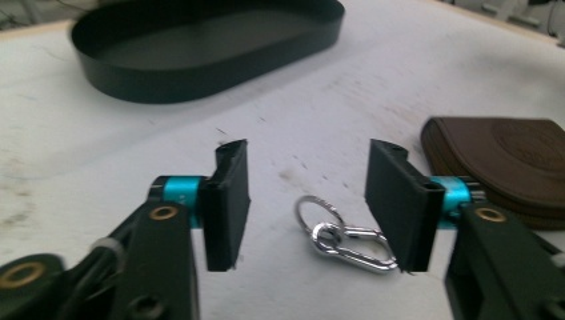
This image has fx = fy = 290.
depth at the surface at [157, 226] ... 6.5 cm
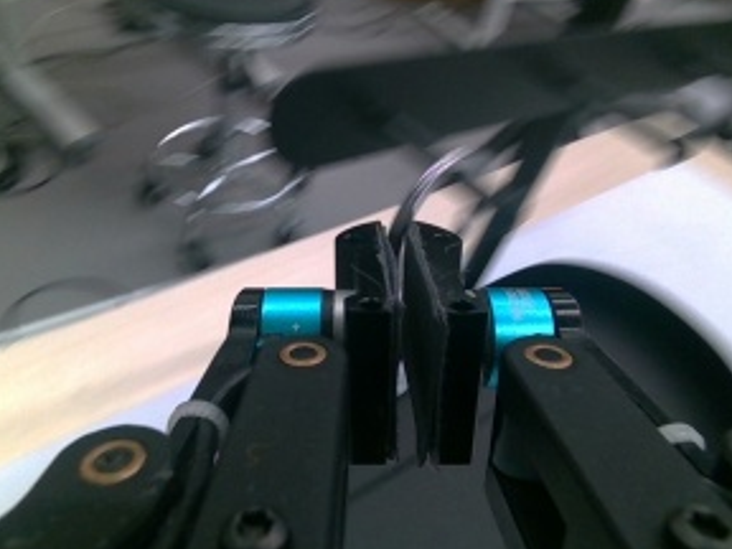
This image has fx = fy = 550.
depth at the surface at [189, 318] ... 31.5 cm
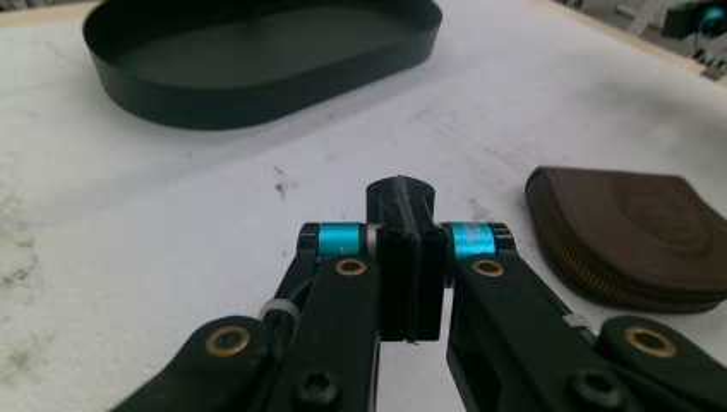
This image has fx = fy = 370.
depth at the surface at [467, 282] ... 7.1 cm
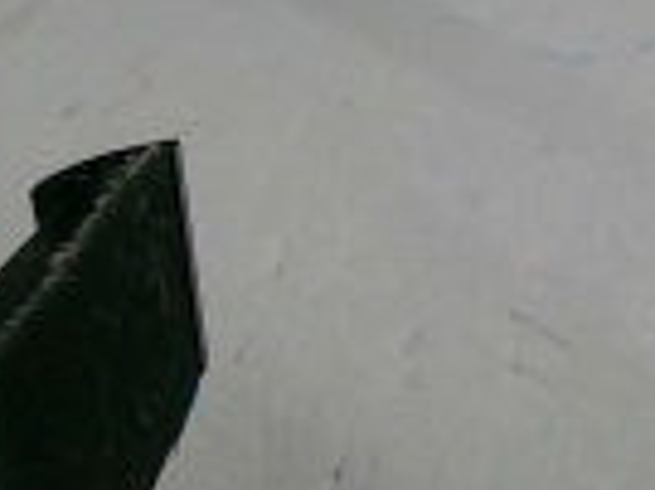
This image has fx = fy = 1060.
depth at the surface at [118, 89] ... 22.1 cm
